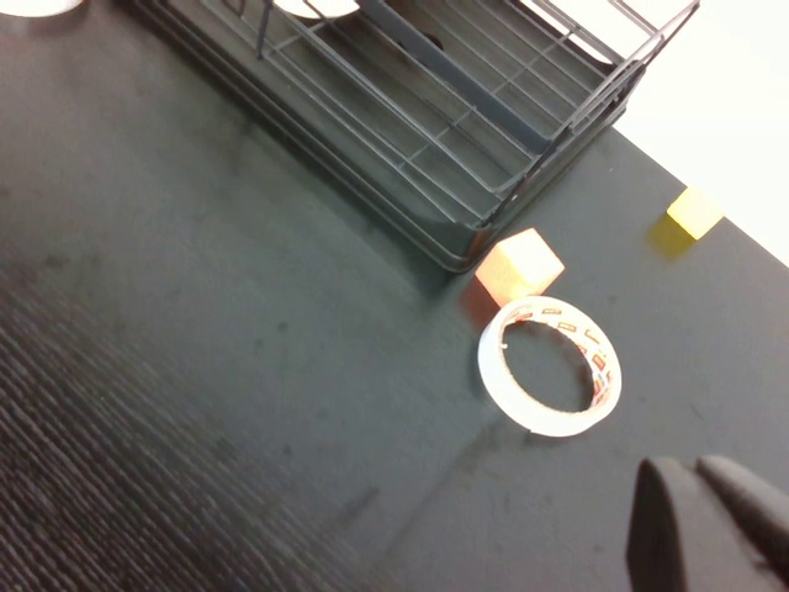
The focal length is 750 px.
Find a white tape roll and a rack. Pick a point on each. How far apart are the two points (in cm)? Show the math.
White tape roll: pixel (544, 419), depth ≈ 47.0 cm
Rack: pixel (445, 107), depth ≈ 59.2 cm
Offset across the image ≈ 23.5 cm
Depth offset = 59.2 − 47.0 = 12.2 cm
Total distance = √(offset across the image² + depth offset²) = √(23.5² + 12.2²) = 26.5 cm
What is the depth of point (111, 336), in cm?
40.8
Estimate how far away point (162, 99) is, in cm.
50.1
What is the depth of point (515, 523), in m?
0.437
